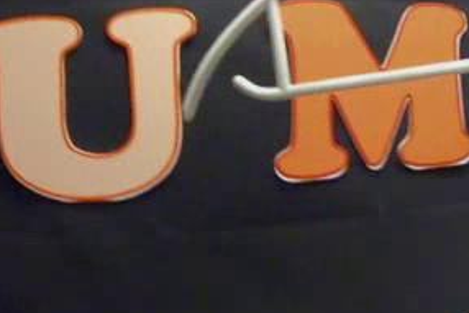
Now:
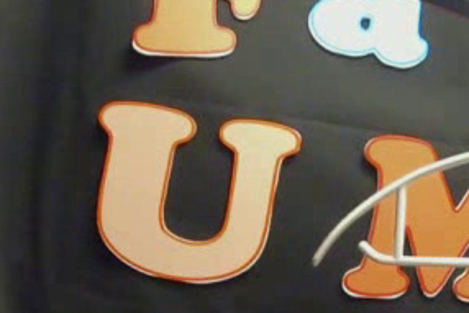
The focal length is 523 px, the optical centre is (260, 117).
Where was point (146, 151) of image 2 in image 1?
[35, 67]
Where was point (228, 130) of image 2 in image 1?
[116, 25]
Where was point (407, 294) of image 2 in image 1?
[349, 170]
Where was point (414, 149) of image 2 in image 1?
[322, 11]
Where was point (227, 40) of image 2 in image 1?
out of view
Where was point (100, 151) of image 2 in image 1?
out of view
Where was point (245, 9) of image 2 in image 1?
out of view
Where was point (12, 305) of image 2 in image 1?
out of view
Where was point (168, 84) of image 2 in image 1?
out of view
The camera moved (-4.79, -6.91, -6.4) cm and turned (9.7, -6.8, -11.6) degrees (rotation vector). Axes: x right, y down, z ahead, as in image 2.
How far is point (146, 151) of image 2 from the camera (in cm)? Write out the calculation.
Same point in image 1: (35, 67)
Lens distortion: too large to triangulate
Depth ≈ 80.9 cm
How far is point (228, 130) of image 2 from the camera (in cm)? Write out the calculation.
Same point in image 1: (116, 25)
Lens distortion: too large to triangulate
Depth ≈ 82.6 cm
